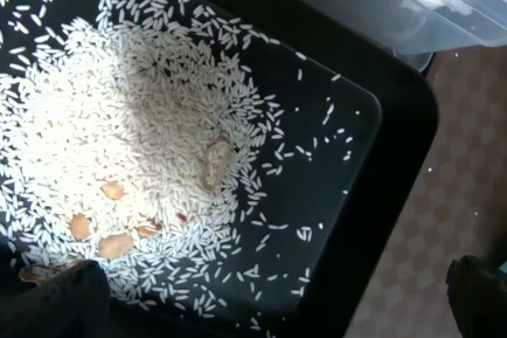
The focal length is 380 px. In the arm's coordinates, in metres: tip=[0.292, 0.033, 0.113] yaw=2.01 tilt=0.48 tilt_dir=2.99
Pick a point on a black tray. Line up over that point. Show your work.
Black tray: pixel (312, 329)
Spot straight below the gripper: (212, 192)
Offset right in the image ~ 0.057 m
Offset up in the image ~ -0.082 m
Image right, in the arm's axes = (cos(yaw), sin(yaw)) = (cos(2.01), sin(2.01)) = (-0.425, 0.905)
Image up, in the arm's axes = (-sin(yaw), cos(yaw)) = (-0.905, -0.425)
Move = offset right * image right + offset up * image up = 0.057 * (-0.425, 0.905) + (-0.082) * (-0.905, -0.425) = (0.050, 0.086) m
New position = tip + move = (0.292, 0.033) + (0.050, 0.086) = (0.342, 0.119) m
Length of the move = sqrt(0.050**2 + 0.086**2) = 0.099 m
Lined up already (within 0.02 m)? 0.099 >= 0.02, so no
